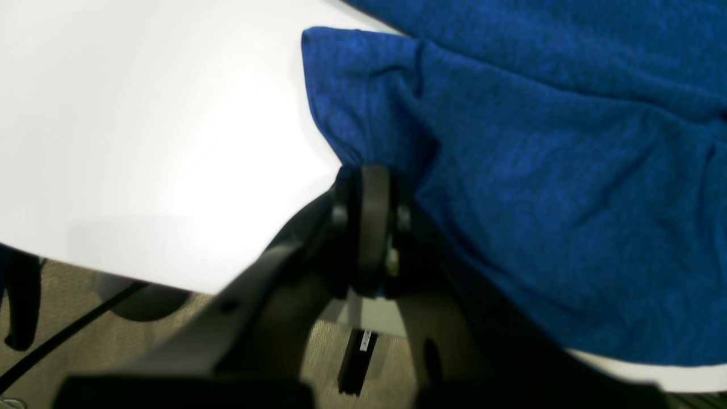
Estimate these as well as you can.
<question>Would you say the spot at [312, 366] sits under 660mm away from the camera?
1. No 2. Yes</question>
<answer>1. No</answer>
<question>Tell me by how much the spot at [179, 303] is farther from the camera than the spot at [434, 144].
1. 651mm 2. 982mm</question>
<answer>1. 651mm</answer>
<question>the spot at [138, 287] or the spot at [13, 151] nearer to camera
1. the spot at [138, 287] 2. the spot at [13, 151]</question>
<answer>2. the spot at [13, 151]</answer>
<question>How long would a straight line from the spot at [138, 287] to the spot at [179, 303] be?
1. 48mm 2. 501mm 3. 228mm 4. 104mm</question>
<answer>4. 104mm</answer>
<question>Tell me the distance between the camera and the spot at [562, 316].
1. 262mm 2. 158mm</question>
<answer>2. 158mm</answer>
<question>What is the direct line distance between the spot at [13, 151] and the spot at [312, 366]?
1. 521mm 2. 907mm 3. 1579mm</question>
<answer>2. 907mm</answer>
<question>How far away does the spot at [517, 36] sit from the point where this was shot?
1. 293mm 2. 418mm 3. 143mm 4. 205mm</question>
<answer>3. 143mm</answer>
<question>Say how far the spot at [517, 36] is from the spot at [434, 144].
1. 90mm 2. 45mm 3. 126mm 4. 64mm</question>
<answer>4. 64mm</answer>
